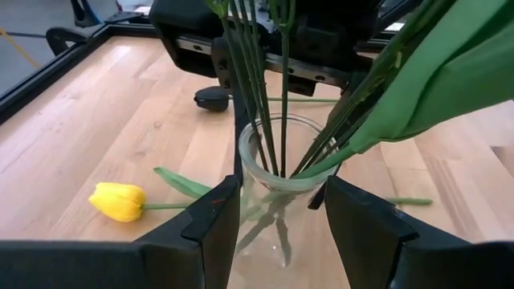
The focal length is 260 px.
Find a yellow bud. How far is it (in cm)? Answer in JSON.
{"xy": [118, 199], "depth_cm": 22.8}
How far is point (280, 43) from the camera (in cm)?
15.0
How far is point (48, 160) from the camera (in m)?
0.296
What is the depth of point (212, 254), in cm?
6.6
